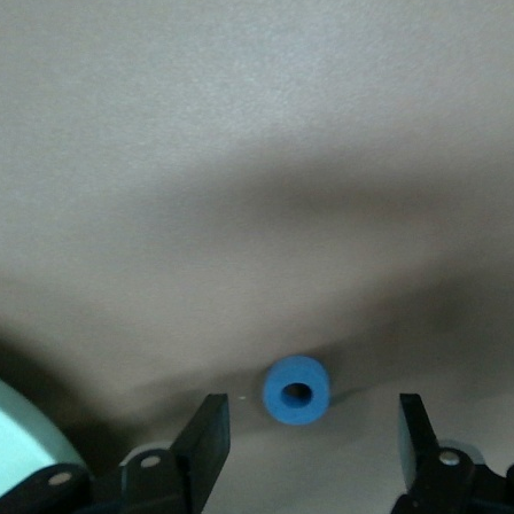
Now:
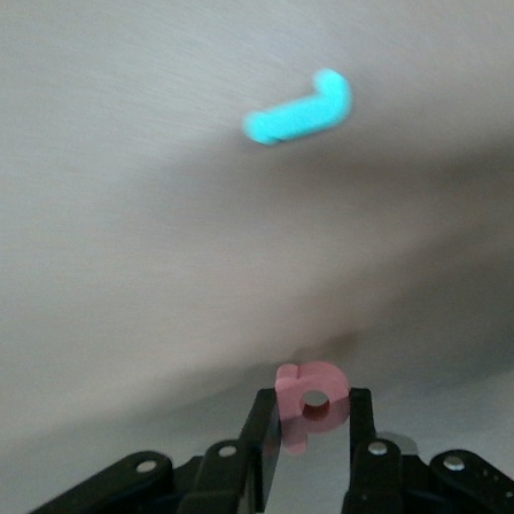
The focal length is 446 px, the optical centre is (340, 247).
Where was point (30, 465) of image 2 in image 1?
[310, 479]
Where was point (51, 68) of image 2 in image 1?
[421, 88]
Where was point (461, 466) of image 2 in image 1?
on the gripper
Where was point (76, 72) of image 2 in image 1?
[443, 93]
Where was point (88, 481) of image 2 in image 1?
on the gripper
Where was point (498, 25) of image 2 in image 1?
out of view
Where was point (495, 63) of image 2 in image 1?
out of view
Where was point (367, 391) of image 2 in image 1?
on the gripper
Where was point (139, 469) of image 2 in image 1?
on the gripper
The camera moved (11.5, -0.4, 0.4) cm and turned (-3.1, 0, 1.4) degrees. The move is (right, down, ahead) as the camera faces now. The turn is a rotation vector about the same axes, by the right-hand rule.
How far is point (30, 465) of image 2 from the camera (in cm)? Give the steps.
In image 1: (310, 479)
Lens distortion: small
Without the rotation = (310, 479) rotated by (3.1, 0, -1.4) degrees = (316, 450)
Disparity in x = 316 - 30 = 286 px
Pixels from centre = 316 - 340 = -24 px
Depth = (focal length * move right - pixels from centre * move ahead) / disparity = (446 * 11.5 - (-24) * 0.4) / 286 = (5129 - (-9.6)) / 286 = 5138.6 / 286 = 18.0 cm
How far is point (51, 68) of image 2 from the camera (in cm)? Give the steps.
In image 1: (421, 88)
Lens distortion: small
Without the rotation = (421, 88) rotated by (3.1, 0, -1.4) degrees = (418, 58)
Disparity in x = 418 - 51 = 367 px
Pixels from centre = 418 - 340 = 78 px
Depth = (focal length * move right - pixels from centre * move ahead) / disparity = (446 * 11.5 - 78 * 0.4) / 367 = (5129 - 31.2) / 367 = 5097.8 / 367 = 13.9 cm
